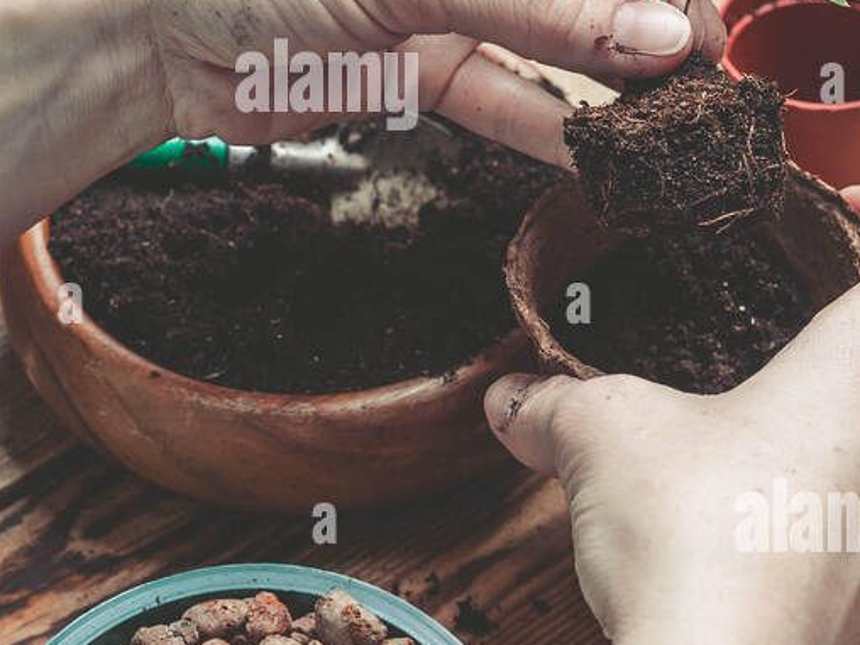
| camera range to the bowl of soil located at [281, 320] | 0.885m |
